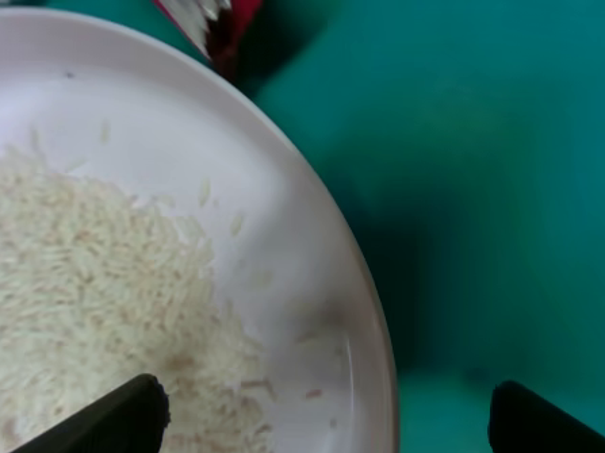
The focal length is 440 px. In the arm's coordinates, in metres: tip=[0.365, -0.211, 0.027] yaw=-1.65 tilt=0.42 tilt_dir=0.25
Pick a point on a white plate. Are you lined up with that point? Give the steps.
White plate: at (10, 72)
Spot straight below the gripper: (335, 371)
Gap right in the picture ≈ -0.082 m
Gap up in the picture ≈ 0.076 m
Picture right, in the arm's axes = (cos(yaw), sin(yaw)) = (cos(-1.65), sin(-1.65)) = (-0.079, -0.997)
Picture up, in the arm's axes = (-sin(yaw), cos(yaw)) = (0.997, -0.079)
Move = gap right × picture right + gap up × picture up = -0.082 × (-0.079, -0.997) + 0.076 × (0.997, -0.079) = (0.082, 0.076) m
New position = tip + move = (0.365, -0.211) + (0.082, 0.076) = (0.447, -0.135) m
Length of the move = √(0.082² + 0.076²) = 0.112 m
Lined up (within 0.02 m)? 0.112 ≥ 0.02, so no
